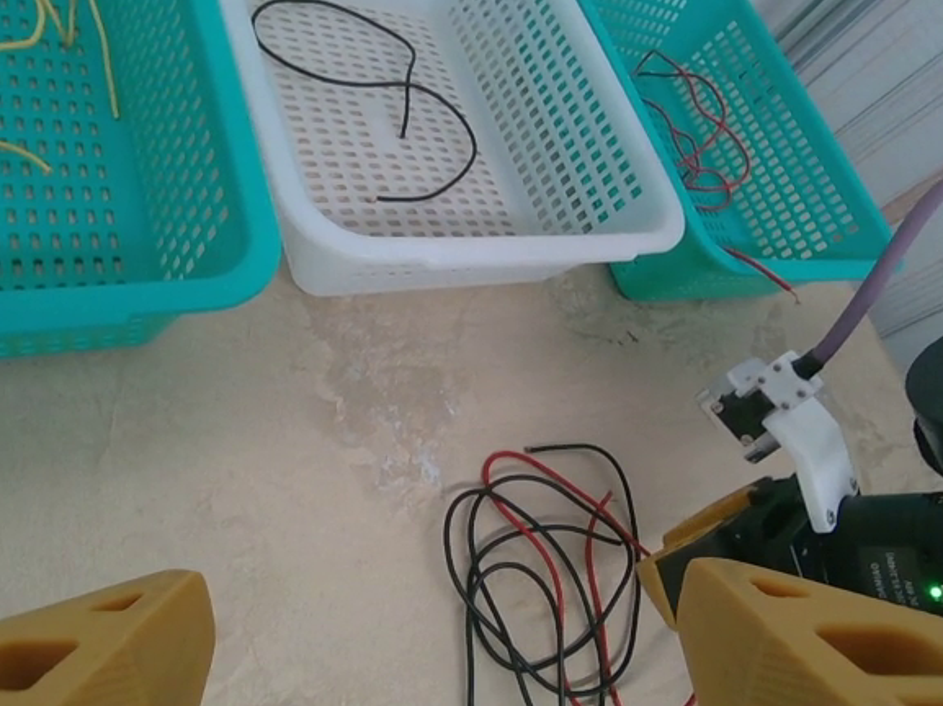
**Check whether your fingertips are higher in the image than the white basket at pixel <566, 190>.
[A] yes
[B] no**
[B] no

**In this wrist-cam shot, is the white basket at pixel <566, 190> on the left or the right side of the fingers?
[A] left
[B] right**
[B] right

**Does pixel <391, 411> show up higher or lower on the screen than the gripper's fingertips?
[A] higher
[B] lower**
[A] higher

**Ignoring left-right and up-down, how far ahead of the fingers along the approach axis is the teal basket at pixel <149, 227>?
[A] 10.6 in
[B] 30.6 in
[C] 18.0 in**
[A] 10.6 in

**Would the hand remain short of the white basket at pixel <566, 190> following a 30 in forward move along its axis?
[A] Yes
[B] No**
[B] No

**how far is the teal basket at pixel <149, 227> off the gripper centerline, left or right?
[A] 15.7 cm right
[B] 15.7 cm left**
[B] 15.7 cm left

